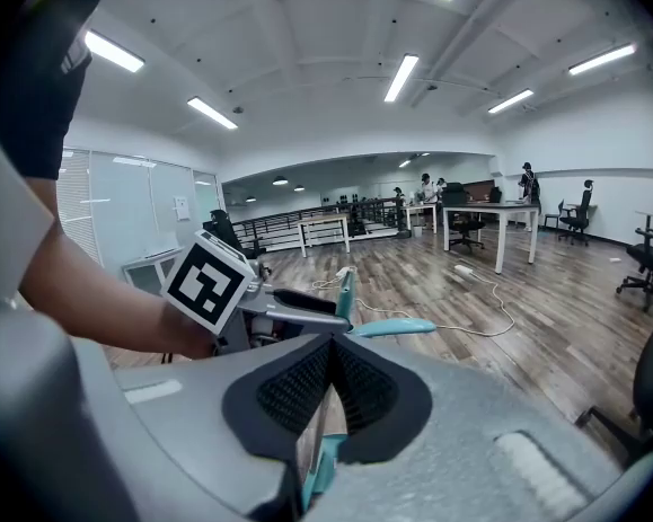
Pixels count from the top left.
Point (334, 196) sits 487 centimeters from the camera.
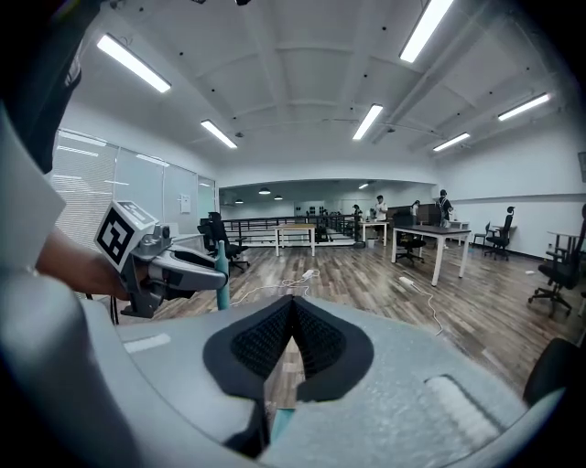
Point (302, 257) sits 321 centimeters from the camera.
